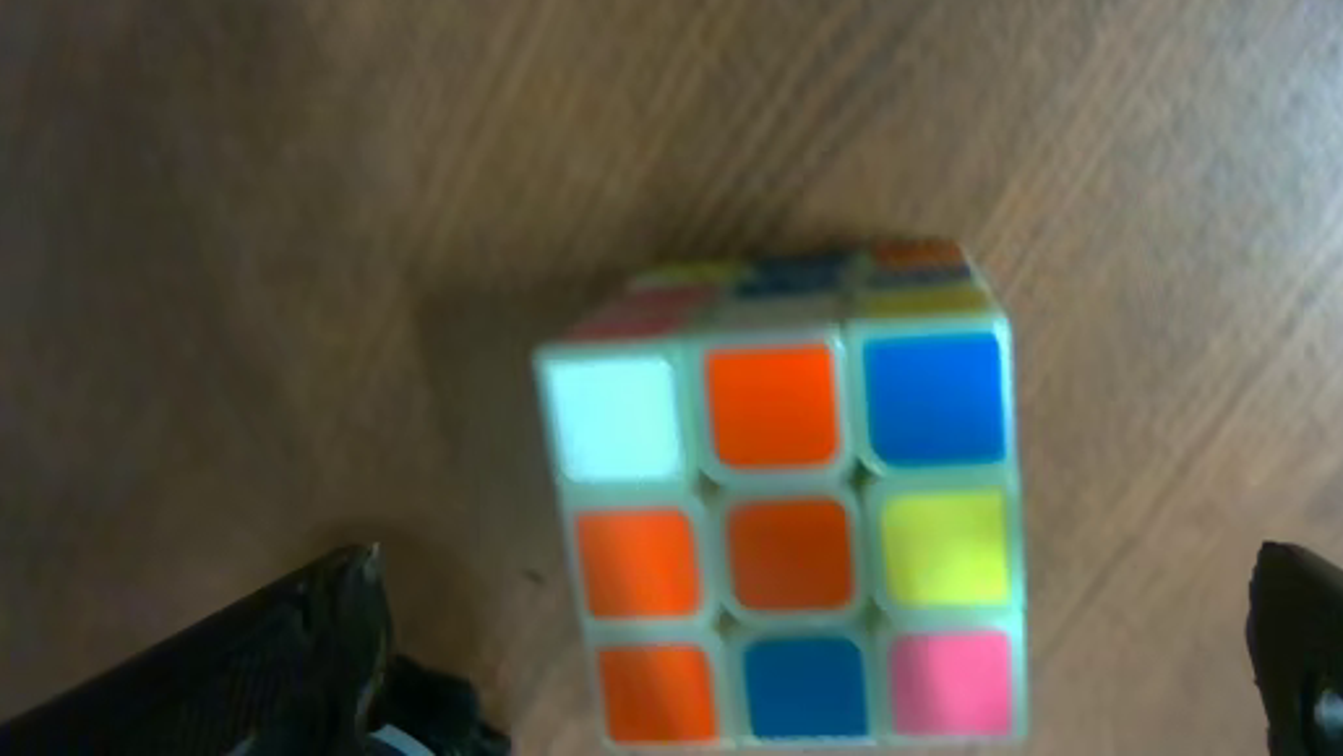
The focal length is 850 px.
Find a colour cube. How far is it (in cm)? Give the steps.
Pixel: (778, 392)
Edge pixels: (564, 511), (1017, 487)
Apparent size = sqrt((1017 - 564)^2 + (511 - 487)^2) = 454 px
Real size ≈ 5.6 cm
Distance = focal length * real size / apparent size = 850 * 5.6 / 454 = 10.5 cm
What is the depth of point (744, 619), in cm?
10.7
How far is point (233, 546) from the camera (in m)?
0.174
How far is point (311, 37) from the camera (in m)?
0.150
